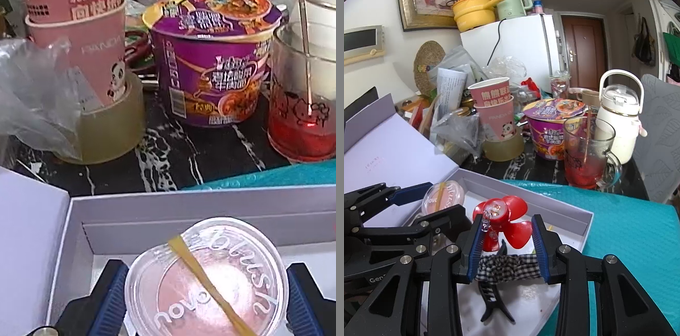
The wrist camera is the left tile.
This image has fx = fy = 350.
Q: between the dark marbled table at pixel <205, 156> and the open white box at pixel <239, 205> which is further from camera
Answer in a sentence.
A: The dark marbled table sits farther back.
Q: How far does the camera sit from the spot at <294, 77>? Roughly is fine. Tell me briefly.
A: 25 cm or so.
Q: From where this photo was taken, how far away is the purple instant noodle bowl at pixel <213, 60>? Roughly is fine. Answer in a sentence.
A: The camera is 29 cm from the purple instant noodle bowl at pixel <213, 60>.
